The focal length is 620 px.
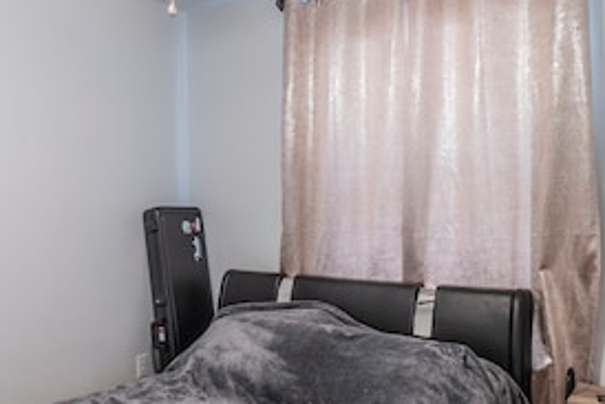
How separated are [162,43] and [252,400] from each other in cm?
221

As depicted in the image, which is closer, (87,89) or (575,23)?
(575,23)

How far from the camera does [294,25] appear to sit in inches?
128

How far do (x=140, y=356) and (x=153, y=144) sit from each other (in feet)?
4.05

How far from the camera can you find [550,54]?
267 cm

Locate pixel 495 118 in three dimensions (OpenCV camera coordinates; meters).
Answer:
(0.75, -0.33, 2.78)

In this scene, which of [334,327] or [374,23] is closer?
[334,327]

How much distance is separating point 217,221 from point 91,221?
0.76 meters

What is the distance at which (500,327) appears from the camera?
255 centimetres

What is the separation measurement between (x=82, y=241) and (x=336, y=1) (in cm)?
173

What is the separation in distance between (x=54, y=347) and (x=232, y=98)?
1.69 metres

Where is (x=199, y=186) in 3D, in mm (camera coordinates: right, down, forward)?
(-627, -89, 3665)

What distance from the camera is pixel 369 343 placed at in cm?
241

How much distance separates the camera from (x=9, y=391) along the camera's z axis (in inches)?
105

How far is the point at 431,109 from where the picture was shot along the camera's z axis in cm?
291

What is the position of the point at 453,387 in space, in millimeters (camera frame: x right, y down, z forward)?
(492, 636, 2211)

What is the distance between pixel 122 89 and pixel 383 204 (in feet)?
5.01

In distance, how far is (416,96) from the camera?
2.94 m

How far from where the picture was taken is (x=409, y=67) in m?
2.97

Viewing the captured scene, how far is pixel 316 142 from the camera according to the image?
319 centimetres

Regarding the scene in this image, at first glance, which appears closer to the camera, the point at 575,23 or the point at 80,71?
the point at 575,23
